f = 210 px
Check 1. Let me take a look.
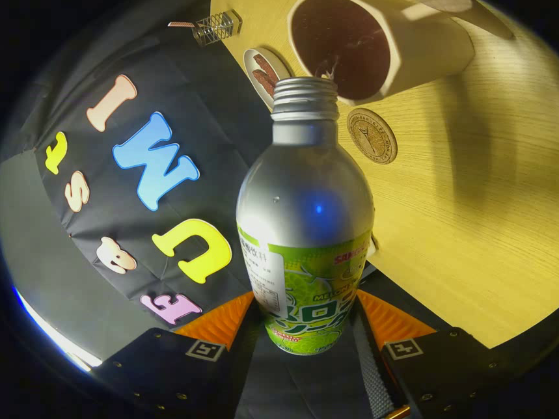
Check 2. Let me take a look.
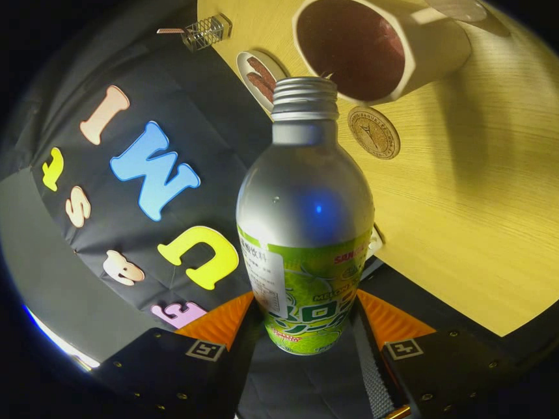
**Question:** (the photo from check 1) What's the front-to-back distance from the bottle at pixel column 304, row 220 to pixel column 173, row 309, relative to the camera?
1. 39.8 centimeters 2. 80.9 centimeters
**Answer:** 2

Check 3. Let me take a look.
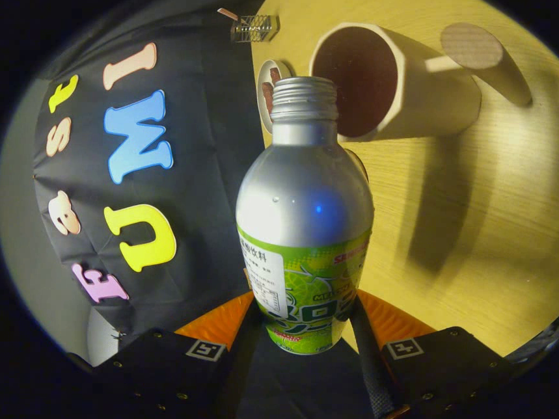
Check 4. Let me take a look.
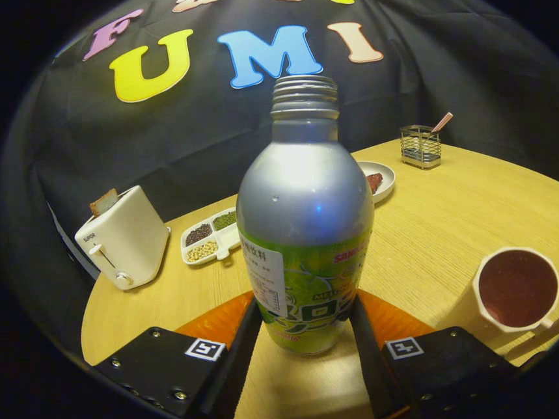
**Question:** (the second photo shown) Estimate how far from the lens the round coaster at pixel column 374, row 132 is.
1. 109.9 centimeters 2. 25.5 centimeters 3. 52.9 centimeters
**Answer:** 2

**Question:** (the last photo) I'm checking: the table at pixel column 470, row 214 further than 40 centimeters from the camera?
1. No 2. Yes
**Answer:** 1

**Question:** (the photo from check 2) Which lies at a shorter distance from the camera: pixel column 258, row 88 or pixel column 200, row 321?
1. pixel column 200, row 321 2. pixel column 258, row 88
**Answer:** 1

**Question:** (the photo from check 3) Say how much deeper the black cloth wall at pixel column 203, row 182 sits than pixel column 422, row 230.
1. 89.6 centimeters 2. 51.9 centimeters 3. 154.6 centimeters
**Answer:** 2

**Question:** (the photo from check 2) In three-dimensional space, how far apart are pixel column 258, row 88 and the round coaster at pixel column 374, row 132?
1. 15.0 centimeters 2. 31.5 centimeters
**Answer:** 2

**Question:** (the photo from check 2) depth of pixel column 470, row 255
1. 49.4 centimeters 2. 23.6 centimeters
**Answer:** 2

